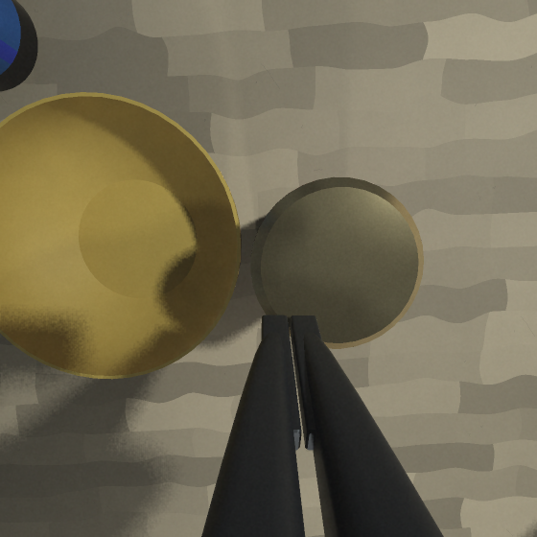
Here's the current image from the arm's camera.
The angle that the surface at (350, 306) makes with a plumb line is 90°.
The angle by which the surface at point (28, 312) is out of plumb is 20°.
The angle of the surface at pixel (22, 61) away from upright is 0°.
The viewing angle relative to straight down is 8°.
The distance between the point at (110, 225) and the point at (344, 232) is 183 mm.
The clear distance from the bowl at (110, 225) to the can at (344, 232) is 9 mm.
